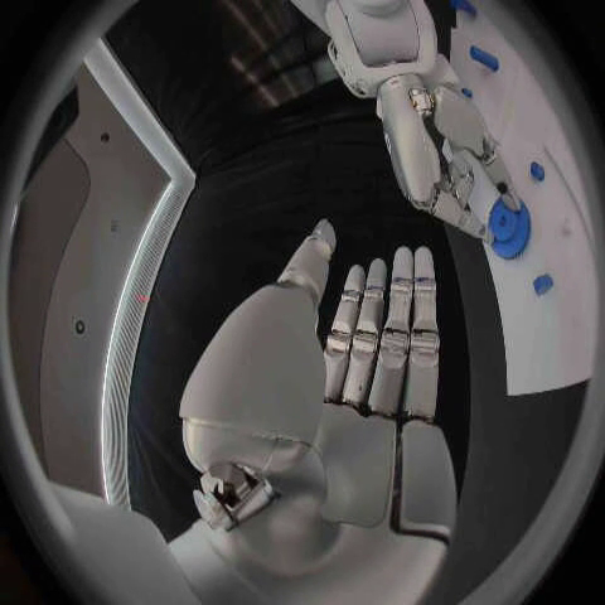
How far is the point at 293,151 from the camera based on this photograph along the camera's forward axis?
95.5 cm

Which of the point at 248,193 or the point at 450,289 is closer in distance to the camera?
the point at 450,289

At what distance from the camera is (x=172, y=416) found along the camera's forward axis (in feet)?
1.853

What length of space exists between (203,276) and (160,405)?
1.831ft

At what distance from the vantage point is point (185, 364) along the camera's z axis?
62.8 cm

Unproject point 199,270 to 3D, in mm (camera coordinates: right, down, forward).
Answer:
(-549, -138, 797)

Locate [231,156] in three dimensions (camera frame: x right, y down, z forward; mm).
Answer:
(-653, -1035, 1235)

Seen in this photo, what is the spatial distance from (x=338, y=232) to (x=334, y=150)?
53.5cm

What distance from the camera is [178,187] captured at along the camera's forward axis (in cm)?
112.5

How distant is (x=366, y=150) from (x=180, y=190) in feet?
4.798

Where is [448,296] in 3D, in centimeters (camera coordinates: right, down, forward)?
(45.8, -1.7, 44.4)

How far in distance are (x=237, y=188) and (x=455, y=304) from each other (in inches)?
48.06

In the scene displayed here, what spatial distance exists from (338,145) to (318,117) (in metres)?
0.409

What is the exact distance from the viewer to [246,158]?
3.659 ft

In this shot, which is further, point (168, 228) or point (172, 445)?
point (168, 228)

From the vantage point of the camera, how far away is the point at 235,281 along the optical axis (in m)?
0.696

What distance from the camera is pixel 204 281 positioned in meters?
0.756

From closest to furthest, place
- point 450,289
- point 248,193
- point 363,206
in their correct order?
point 450,289 < point 363,206 < point 248,193

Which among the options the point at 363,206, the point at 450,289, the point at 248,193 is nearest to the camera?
the point at 450,289

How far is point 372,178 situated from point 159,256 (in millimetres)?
1427

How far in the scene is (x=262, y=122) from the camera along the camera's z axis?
1.072 metres

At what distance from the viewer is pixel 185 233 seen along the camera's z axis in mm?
988
